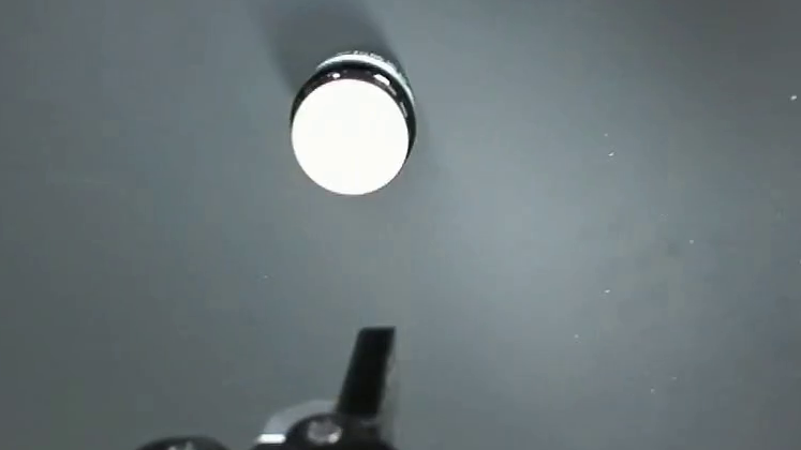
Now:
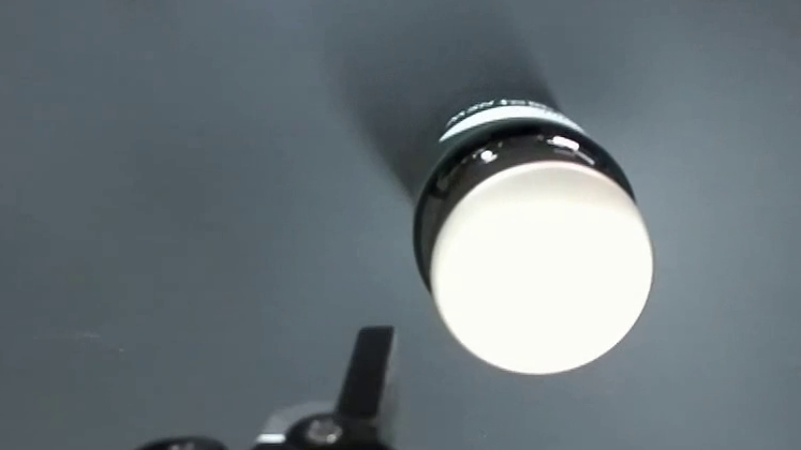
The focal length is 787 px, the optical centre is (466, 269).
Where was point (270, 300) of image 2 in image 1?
[207, 167]
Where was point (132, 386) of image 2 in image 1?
[112, 217]
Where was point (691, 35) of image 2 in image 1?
[482, 23]
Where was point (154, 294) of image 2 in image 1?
[132, 156]
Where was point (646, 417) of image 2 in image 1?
[449, 270]
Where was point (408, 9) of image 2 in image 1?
out of view
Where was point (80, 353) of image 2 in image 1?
[79, 191]
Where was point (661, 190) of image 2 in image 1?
[462, 119]
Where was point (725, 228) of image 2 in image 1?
[502, 148]
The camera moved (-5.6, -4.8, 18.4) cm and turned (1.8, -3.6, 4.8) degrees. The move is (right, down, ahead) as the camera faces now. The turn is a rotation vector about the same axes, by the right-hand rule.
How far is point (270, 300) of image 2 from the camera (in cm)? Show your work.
Match in image 1: (207, 167)
Lens distortion: small
With the camera's turn undone = (207, 167) rotated by (-1.8, 3.6, -4.8) degrees = (255, 213)
Parallax in y = 213 − 300 = -87 px
Pixels from centre = 213 − 269 = -56 px
Depth = (focal length × move down − pixels from centre × move ahead) ÷ parallax = (787 × (-4.8) − (-56) × 18.4) ÷ (-87) = (-3777.6 − (-1030.4)) ÷ (-87) = -2747.2 ÷ (-87) = 31.6 cm
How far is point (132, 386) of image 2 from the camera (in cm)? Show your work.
Match in image 1: (112, 217)
Lens distortion: small
With the camera's turn undone = (112, 217) rotated by (-1.8, 3.6, -4.8) degrees = (168, 270)
Parallax in y = 270 − 386 = -116 px
Pixels from centre = 270 − 269 = 1 px
Depth = (focal length × move down − pixels from centre × move ahead) ÷ parallax = (787 × (-4.8) − 1 × 18.4) ÷ (-116) = (-3777.6 − 18.4) ÷ (-116) = -3796 ÷ (-116) = 32.7 cm
